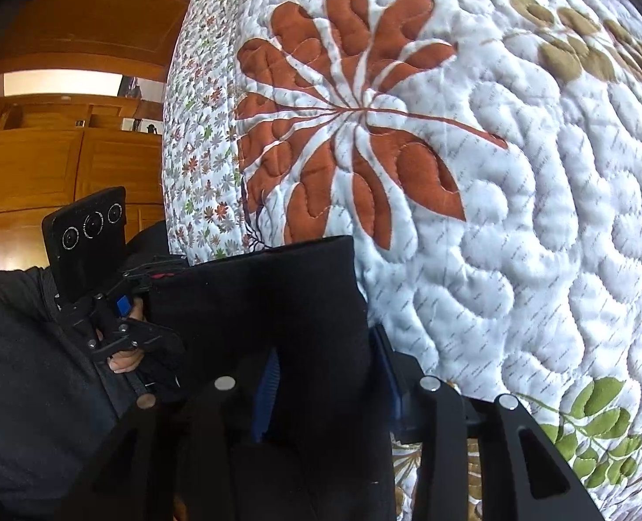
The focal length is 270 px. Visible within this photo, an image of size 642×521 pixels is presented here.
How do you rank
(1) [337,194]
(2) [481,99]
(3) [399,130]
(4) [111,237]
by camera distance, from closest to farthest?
(2) [481,99]
(3) [399,130]
(1) [337,194]
(4) [111,237]

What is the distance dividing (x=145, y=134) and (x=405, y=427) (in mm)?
1428

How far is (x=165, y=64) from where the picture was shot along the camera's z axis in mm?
1678

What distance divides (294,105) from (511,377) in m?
0.19

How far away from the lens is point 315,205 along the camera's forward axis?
5.52 inches

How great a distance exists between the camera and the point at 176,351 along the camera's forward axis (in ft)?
0.49

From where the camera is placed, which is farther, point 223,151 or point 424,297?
point 223,151

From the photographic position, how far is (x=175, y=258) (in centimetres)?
23.2

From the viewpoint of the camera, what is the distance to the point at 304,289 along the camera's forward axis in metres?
0.11

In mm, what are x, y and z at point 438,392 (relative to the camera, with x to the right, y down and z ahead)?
(34, 39, 67)

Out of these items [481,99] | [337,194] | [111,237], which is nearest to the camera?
[481,99]

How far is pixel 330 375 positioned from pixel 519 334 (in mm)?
86

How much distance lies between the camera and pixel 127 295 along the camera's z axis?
201mm

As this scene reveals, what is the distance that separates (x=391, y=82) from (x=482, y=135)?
1.99 inches

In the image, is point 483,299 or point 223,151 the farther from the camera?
point 223,151

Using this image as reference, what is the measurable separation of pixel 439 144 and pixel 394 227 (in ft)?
0.14

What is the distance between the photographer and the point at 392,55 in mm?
102

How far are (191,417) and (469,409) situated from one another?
3.27 inches

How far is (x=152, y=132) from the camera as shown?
41.66 inches

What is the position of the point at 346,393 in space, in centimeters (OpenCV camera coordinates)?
(1.1, 5.8, 10.8)

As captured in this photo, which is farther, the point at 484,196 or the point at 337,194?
the point at 337,194

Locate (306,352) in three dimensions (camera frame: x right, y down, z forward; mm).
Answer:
(-6, 39, 109)

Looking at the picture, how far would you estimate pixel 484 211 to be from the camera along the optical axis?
0.09 meters
